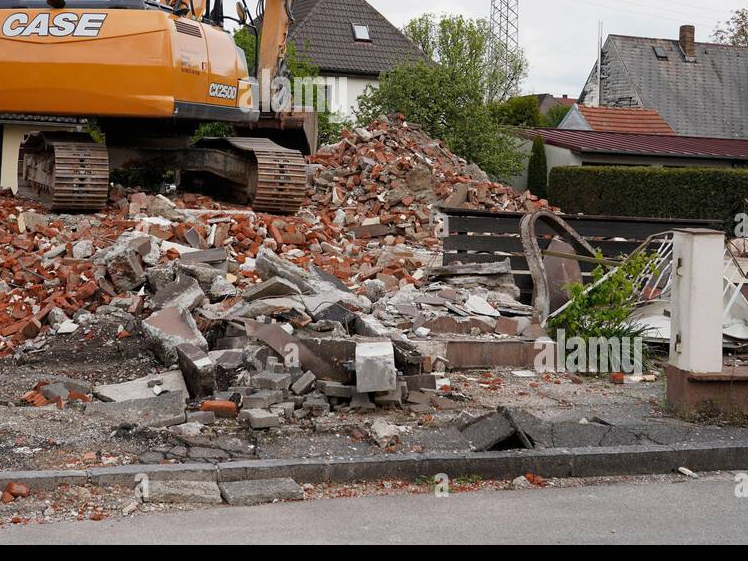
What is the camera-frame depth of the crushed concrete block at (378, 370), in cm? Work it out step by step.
Opposite edges: (376, 340), (375, 392)
Real size across the view ≈ 36.2 cm
Size in pixels = √((376 - 375)² + (392 - 340)²) = 52 px
Focal length ≈ 1020 px
Distance = focal length · real size / size in pixels = 1020 · 36.2 / 52 = 710.1 cm
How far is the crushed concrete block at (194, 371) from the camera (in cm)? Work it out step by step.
Opposite edges: (186, 343), (207, 397)
Real size across the view ≈ 42.1 cm
Size in pixels = √((207 - 186)² + (397 - 343)²) = 58 px
Distance = focal length · real size / size in pixels = 1020 · 42.1 / 58 = 740.4 cm
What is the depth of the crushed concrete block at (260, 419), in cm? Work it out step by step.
Opposite edges: (238, 419), (282, 419)
Real size across the view ≈ 28.7 cm
Size in pixels = 282 - 238 = 44 px
Distance = focal length · real size / size in pixels = 1020 · 28.7 / 44 = 665.3 cm
